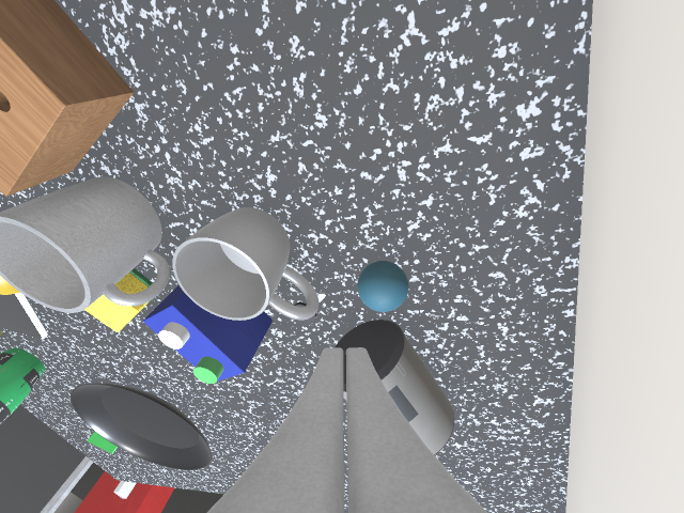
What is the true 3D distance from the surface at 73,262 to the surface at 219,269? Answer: 4 inches
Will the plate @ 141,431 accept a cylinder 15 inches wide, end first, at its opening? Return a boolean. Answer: false
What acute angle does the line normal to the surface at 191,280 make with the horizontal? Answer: 1 degree
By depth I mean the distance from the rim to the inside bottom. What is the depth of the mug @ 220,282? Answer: 2 inches
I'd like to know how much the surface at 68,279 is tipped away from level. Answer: 88 degrees
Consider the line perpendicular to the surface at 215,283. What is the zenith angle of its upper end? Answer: 86 degrees
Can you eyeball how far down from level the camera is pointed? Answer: 54 degrees
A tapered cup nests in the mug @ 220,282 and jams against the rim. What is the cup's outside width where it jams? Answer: 3 inches
